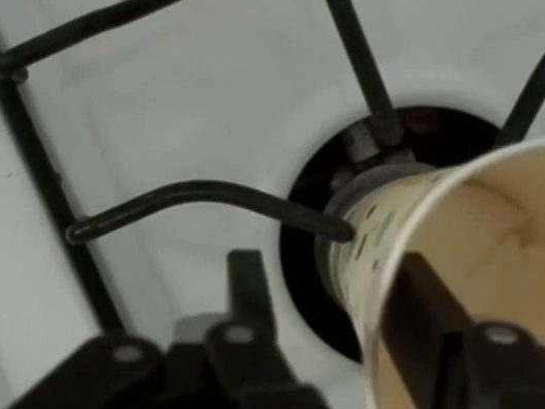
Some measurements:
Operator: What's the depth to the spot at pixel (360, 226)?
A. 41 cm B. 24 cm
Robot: B
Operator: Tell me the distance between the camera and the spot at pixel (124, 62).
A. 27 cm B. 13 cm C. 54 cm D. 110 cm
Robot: A
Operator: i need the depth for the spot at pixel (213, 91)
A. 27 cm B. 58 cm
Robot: A
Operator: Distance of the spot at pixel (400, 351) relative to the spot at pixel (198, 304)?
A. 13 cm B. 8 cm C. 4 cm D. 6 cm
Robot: A
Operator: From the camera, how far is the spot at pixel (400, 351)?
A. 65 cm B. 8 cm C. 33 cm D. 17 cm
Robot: D
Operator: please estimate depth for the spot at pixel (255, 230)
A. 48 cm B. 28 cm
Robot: B
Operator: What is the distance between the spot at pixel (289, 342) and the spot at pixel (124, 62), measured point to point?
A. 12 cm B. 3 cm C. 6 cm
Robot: A
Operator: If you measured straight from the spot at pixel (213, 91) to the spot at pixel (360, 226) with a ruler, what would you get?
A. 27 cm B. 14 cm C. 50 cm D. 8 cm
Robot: D
